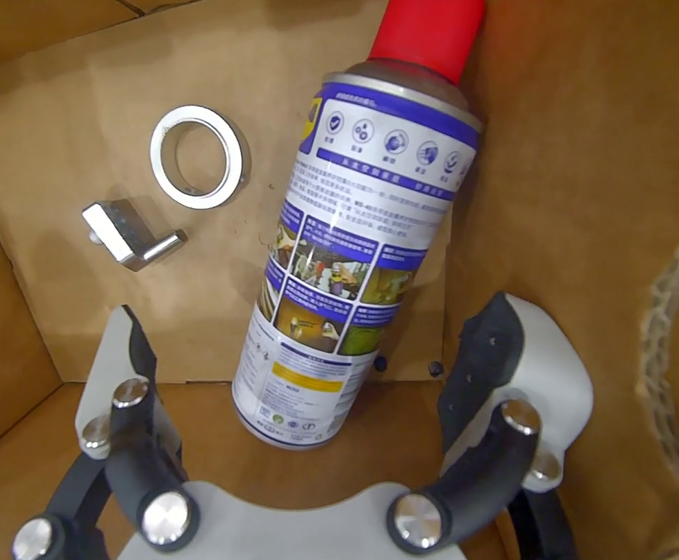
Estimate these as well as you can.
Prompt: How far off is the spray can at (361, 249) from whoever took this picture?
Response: 12.1 cm, roughly.

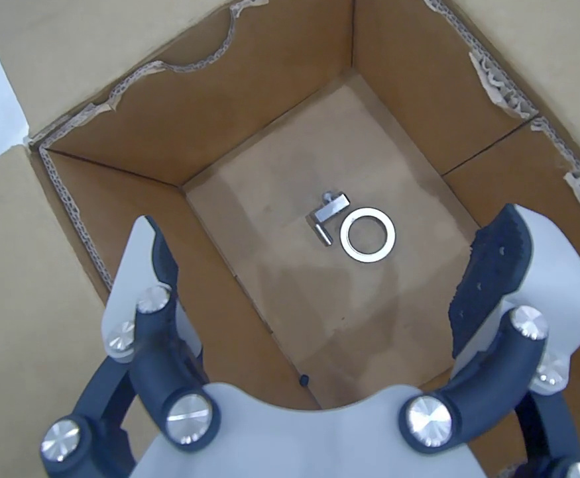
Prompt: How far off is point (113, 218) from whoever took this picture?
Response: 21.0 cm, roughly.

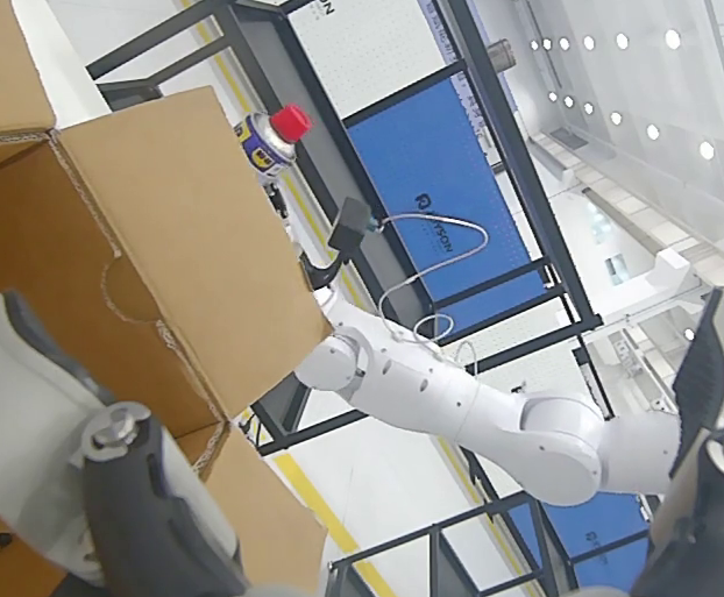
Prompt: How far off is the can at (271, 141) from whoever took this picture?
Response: 56.8 cm, roughly.

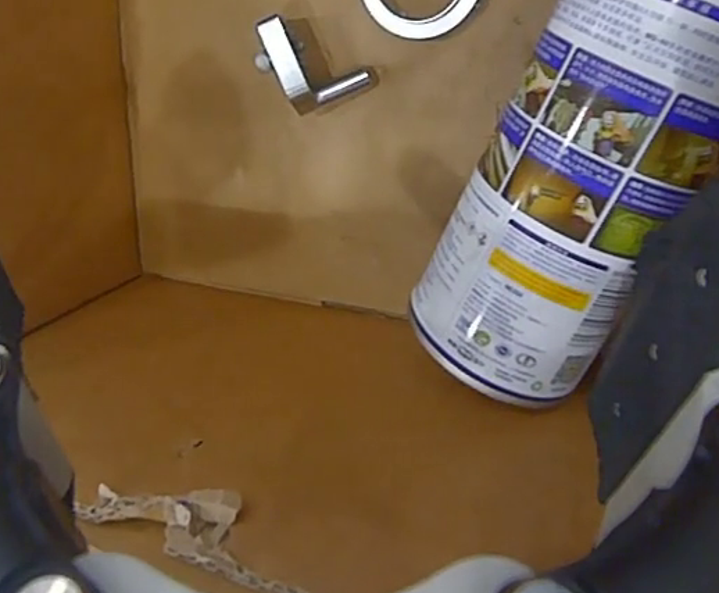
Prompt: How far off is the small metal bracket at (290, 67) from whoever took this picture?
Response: 25.5 cm, roughly.

